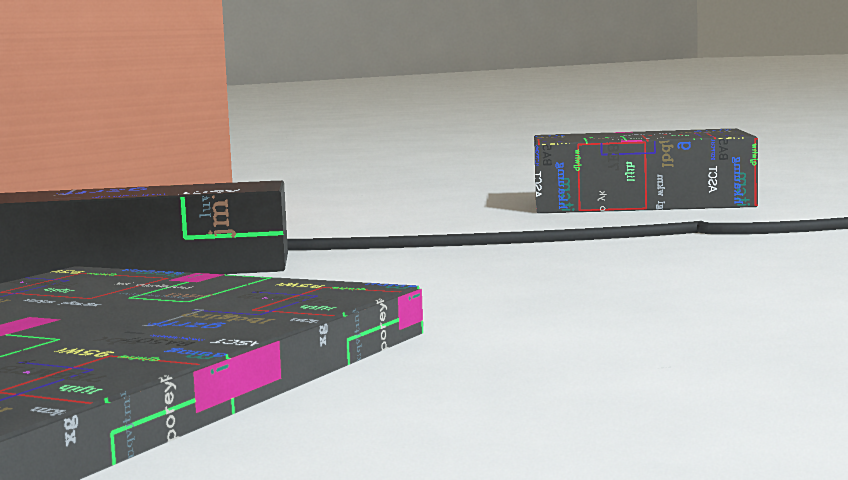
Which sits in front relative to the camera, the box seen at (646, 170) or the spot at (799, 416)? Answer: the spot at (799, 416)
Please tell me the depth of the spot at (70, 187) as seen from the camera. Answer: 77.9 cm
Tell me if the spot at (735, 130) is beyond 100 cm from the camera. Reply YES or NO. Answer: NO
Estimate, in the real 3D scene, the distance from the spot at (631, 35) to the spot at (70, 187). Answer: 475.1 cm
what is distance of the spot at (631, 35) to the camera Answer: 535.6 cm
